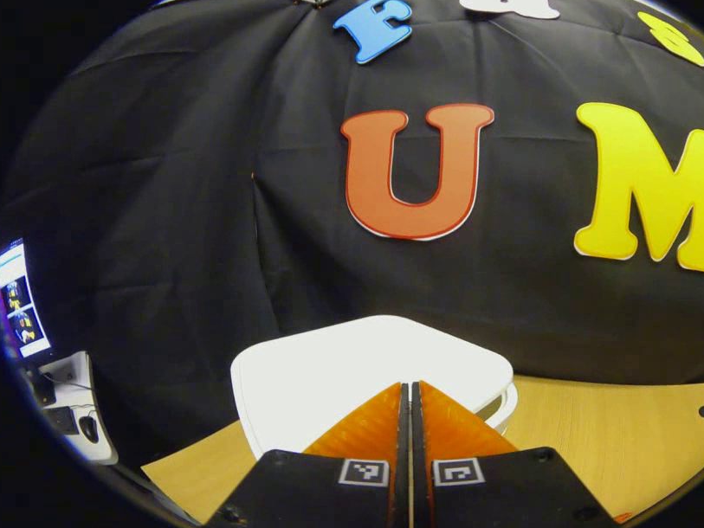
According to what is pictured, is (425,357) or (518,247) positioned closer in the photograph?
(425,357)

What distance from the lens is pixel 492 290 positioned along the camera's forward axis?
40.6 centimetres

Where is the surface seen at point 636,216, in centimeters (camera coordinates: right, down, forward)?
(40.3, -8.7, 23.5)

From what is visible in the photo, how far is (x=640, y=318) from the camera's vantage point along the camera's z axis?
252 millimetres

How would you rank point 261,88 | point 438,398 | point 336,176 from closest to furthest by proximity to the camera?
point 438,398, point 336,176, point 261,88

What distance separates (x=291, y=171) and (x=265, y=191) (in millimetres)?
104

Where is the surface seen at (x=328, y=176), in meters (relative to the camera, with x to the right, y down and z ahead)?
(-0.056, -0.208, 0.559)

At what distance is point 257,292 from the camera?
2.396 feet

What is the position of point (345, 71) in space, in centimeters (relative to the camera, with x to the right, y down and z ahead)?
(-5.1, -50.7, 50.3)

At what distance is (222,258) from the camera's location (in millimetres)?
672

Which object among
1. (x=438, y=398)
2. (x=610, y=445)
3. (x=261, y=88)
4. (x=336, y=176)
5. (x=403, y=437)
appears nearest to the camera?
(x=403, y=437)

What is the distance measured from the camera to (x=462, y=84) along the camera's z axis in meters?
0.365

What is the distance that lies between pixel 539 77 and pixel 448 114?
0.187 meters

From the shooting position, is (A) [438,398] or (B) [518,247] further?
(B) [518,247]

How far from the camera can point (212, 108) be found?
564 mm

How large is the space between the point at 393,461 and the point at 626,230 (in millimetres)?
442

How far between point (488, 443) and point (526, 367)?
470 mm

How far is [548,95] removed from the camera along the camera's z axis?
280 millimetres

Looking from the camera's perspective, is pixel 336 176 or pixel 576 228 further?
pixel 336 176

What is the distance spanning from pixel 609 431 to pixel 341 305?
0.642 meters

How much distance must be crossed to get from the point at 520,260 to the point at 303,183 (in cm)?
48.0

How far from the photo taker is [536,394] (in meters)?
0.393

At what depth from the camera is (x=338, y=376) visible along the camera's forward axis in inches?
7.63
